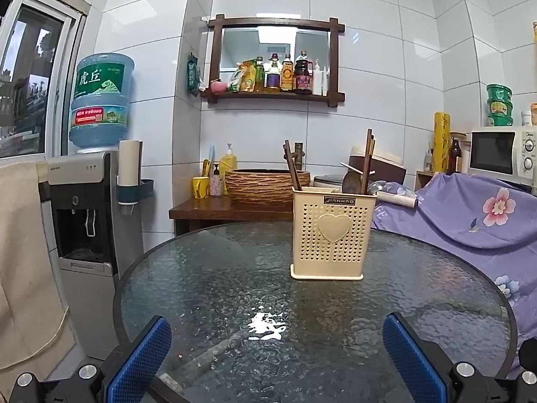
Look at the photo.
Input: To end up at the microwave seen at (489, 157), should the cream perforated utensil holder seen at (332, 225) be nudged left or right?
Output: right
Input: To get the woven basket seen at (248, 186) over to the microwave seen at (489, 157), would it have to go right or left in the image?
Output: right
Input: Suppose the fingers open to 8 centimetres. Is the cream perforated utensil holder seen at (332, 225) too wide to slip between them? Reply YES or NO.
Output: YES.
